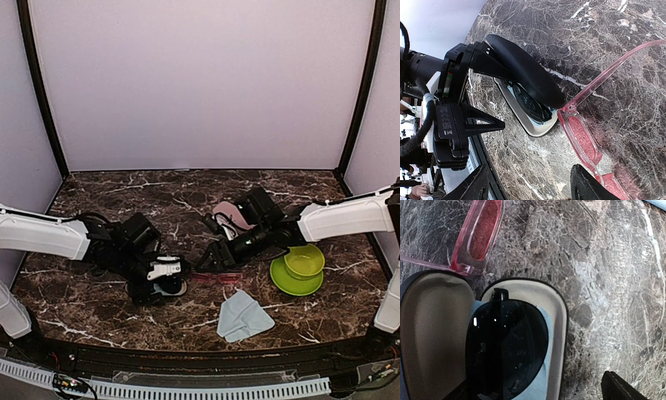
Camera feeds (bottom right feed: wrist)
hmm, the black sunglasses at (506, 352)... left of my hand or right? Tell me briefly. To grasp the black sunglasses at (506, 352), the jaws have to slide left.
